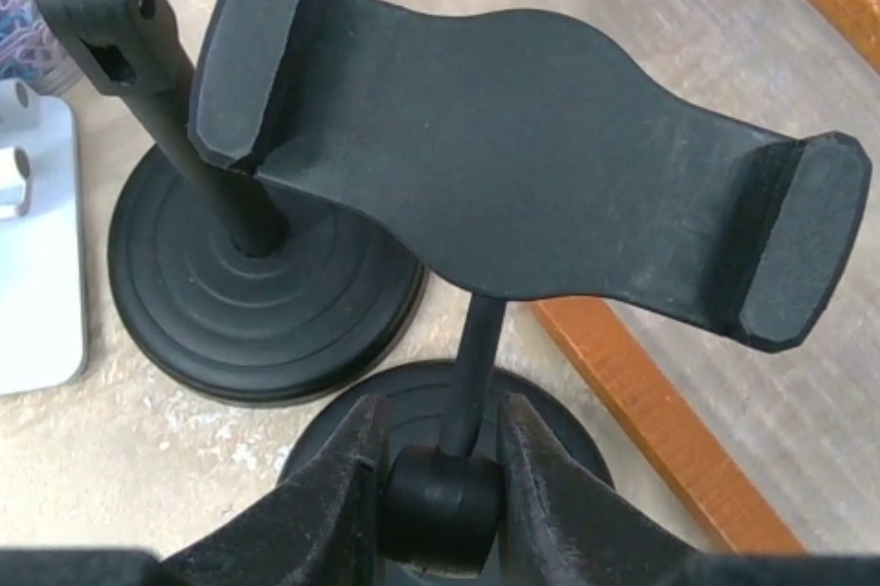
Measured along the approach axis, the fingertips are short of the clamp stand at (267, 289) by 9.6 cm.
To center on the clamp stand at (267, 289), the arm must translate left.
